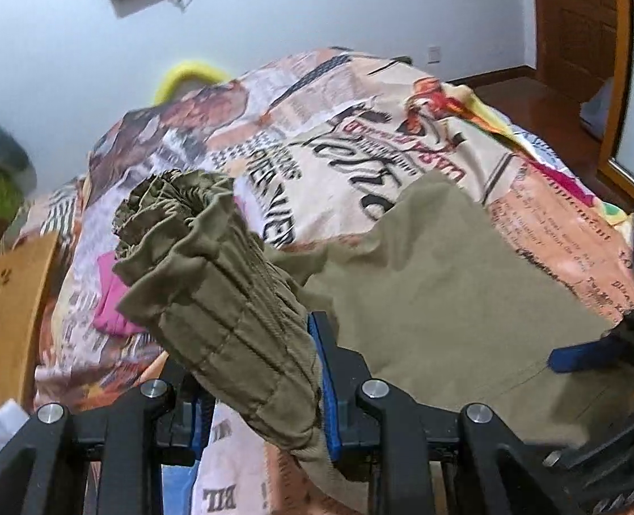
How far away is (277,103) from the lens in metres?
0.655

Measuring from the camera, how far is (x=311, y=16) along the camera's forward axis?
1.283 metres

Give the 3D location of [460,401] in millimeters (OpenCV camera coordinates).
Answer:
(94, 92, 197)

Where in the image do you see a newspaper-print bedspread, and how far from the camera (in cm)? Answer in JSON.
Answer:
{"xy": [377, 142], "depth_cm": 48.7}

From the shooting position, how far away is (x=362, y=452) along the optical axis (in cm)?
7.1

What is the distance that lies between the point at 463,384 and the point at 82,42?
1616 millimetres

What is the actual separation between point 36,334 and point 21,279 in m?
0.174

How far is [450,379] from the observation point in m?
0.213

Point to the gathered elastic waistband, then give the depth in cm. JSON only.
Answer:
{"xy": [207, 278], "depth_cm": 8.1}

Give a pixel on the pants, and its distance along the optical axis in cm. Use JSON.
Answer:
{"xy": [446, 284], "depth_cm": 29.5}

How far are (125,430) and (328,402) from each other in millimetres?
49

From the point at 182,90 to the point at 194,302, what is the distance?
59.68 inches

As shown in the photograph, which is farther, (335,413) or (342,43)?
(342,43)

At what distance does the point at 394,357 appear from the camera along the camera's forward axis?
9.57 inches

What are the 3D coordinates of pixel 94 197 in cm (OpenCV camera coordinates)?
(-45.2, -12.1, 60.2)

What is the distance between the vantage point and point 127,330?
0.392m

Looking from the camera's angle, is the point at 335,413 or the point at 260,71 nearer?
the point at 335,413

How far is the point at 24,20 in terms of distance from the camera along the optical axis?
0.785 meters

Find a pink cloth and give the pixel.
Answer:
(111, 301)

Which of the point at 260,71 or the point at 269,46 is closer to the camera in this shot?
the point at 260,71

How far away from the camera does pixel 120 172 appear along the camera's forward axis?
0.612m
